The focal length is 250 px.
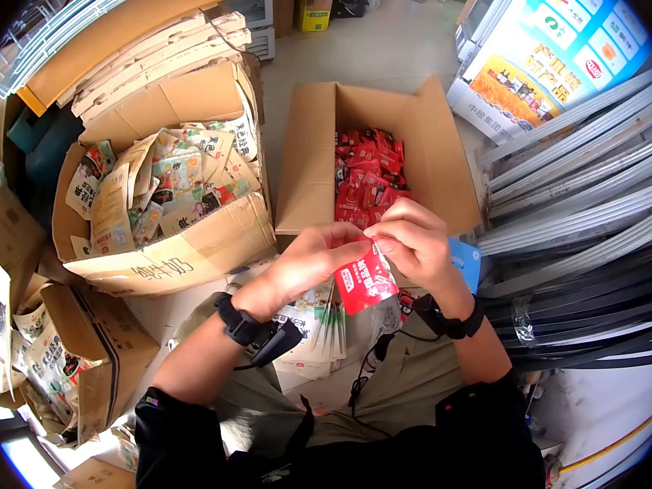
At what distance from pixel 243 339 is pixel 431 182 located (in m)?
0.624

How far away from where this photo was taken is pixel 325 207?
1.968ft

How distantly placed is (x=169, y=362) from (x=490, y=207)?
123.4 cm

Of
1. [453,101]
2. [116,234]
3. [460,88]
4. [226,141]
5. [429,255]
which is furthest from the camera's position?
[453,101]

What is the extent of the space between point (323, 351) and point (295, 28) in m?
1.867

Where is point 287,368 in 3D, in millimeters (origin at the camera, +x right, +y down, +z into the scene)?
(-125, 405, 742)

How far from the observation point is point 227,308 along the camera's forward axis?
25.8cm

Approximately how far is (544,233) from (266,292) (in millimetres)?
963

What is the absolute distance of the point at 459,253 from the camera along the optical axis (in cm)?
77.4

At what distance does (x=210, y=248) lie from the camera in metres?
0.484

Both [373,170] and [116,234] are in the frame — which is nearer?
[116,234]

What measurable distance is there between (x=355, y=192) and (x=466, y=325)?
22.26 inches

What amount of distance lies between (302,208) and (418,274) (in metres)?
0.390

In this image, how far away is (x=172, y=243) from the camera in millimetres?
393

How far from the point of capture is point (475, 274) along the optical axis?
0.771 m

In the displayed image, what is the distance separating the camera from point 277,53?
4.279ft

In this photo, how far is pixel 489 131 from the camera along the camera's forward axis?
1.053m

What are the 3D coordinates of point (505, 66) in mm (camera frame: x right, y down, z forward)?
(818, -805, 689)

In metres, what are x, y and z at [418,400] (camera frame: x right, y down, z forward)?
(0.168, 0.282, 0.367)

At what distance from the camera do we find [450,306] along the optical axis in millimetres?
278

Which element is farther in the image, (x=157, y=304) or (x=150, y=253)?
(x=157, y=304)

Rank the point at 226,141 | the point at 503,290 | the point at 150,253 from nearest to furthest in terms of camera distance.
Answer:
the point at 150,253
the point at 226,141
the point at 503,290

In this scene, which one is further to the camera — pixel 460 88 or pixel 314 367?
pixel 460 88
